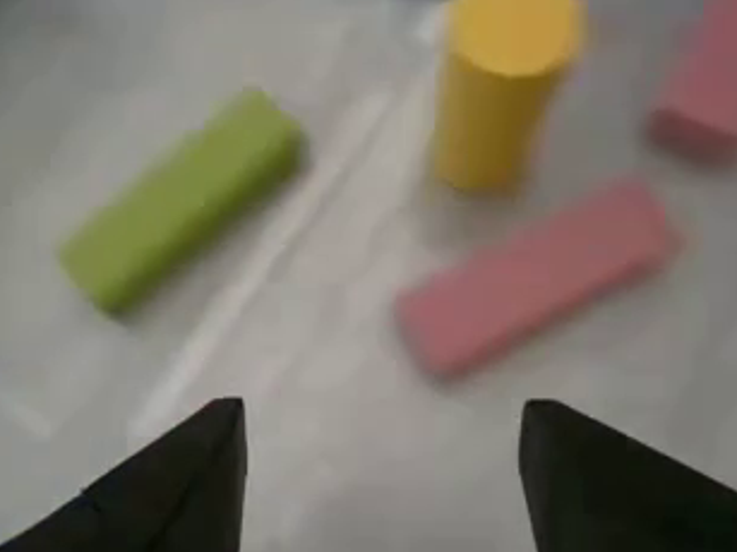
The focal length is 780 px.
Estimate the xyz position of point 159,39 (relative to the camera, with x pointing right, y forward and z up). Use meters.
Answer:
(-0.068, 0.250, 0.077)

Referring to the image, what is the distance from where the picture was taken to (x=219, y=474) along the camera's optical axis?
8.5 centimetres

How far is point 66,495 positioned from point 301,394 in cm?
7.1

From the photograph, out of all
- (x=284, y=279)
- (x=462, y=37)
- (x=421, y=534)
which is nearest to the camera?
(x=462, y=37)

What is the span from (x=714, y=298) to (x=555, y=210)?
0.162ft

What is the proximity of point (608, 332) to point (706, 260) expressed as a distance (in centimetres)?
3.6

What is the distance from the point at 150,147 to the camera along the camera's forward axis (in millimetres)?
238

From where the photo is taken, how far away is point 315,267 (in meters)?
0.227

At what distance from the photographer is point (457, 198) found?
23.4cm

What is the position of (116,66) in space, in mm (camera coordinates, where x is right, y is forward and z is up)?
(-82, 246, 68)

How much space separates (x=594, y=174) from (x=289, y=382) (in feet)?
0.356

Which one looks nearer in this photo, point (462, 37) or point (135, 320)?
point (462, 37)

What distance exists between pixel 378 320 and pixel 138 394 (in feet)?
0.234

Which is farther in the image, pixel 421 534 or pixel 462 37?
pixel 421 534

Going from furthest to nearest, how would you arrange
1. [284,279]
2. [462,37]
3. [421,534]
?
[284,279]
[421,534]
[462,37]

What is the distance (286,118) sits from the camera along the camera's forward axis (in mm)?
223

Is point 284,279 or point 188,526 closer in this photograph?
point 188,526

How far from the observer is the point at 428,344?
0.205m

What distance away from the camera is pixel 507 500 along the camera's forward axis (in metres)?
0.208

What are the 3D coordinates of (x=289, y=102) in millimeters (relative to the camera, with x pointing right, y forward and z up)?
(-25, 243, 54)

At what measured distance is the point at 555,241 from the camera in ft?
0.702

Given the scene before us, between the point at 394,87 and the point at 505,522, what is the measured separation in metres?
0.132

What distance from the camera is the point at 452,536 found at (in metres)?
0.205
